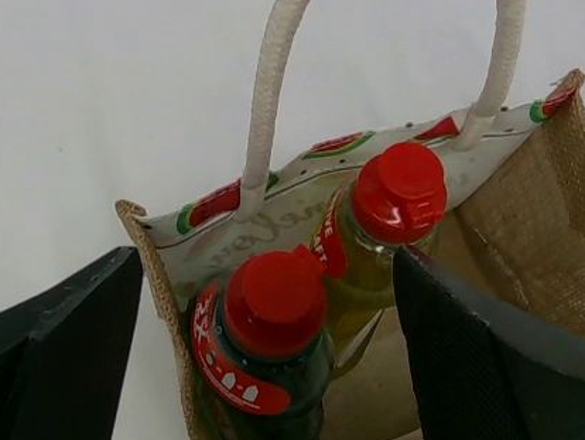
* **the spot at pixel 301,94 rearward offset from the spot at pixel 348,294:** 22 centimetres.
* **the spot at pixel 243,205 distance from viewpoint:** 23 centimetres.
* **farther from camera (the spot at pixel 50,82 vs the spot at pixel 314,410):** The spot at pixel 50,82.
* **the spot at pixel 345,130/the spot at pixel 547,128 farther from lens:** The spot at pixel 345,130.
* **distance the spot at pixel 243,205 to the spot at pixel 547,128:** 15 centimetres.
